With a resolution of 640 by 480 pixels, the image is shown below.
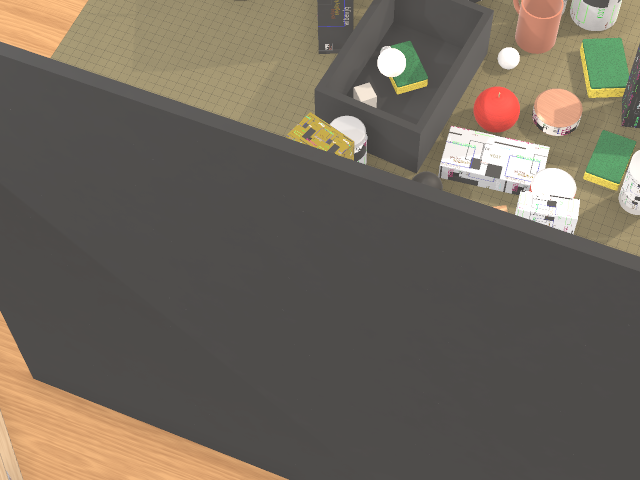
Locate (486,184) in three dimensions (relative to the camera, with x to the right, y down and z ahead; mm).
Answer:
(287, -96, 2227)

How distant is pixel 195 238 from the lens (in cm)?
196.4

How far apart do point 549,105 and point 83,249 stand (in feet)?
2.784

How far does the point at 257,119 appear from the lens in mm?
2318

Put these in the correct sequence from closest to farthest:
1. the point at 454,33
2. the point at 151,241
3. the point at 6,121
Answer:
the point at 6,121 → the point at 151,241 → the point at 454,33

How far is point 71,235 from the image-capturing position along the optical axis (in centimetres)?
213.8

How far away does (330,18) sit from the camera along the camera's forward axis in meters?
2.305

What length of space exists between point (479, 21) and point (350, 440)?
80.0cm

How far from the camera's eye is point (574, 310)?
5.559ft

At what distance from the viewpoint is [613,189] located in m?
2.229

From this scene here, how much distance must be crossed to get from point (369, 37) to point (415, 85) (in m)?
0.119

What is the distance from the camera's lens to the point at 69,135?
1.851 metres

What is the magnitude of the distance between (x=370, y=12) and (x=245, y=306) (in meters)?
0.583

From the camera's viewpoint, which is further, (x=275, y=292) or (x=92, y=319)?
(x=92, y=319)

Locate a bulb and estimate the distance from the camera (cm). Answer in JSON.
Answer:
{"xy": [391, 62], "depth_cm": 226.5}

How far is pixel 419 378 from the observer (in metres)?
2.059

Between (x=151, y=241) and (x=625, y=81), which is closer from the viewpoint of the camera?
(x=151, y=241)

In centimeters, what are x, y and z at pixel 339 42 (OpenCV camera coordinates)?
(3.6, -36.1, 236.3)
